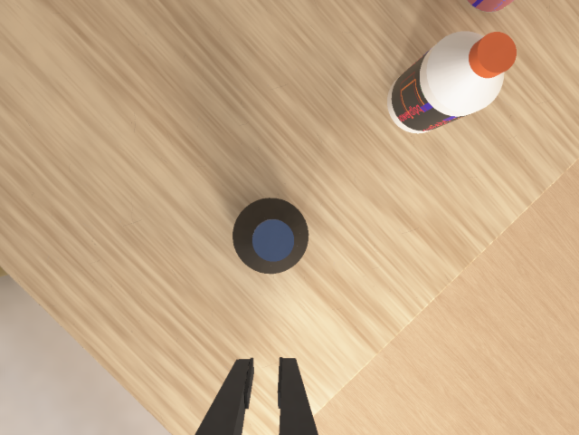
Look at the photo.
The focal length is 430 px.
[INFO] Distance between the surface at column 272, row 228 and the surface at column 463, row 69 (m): 0.194
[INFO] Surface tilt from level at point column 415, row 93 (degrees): 90
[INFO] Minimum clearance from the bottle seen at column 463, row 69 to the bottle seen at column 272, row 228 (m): 0.148
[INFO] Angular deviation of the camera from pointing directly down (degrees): 5
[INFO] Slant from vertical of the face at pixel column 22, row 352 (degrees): 0
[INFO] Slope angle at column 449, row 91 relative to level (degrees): 56
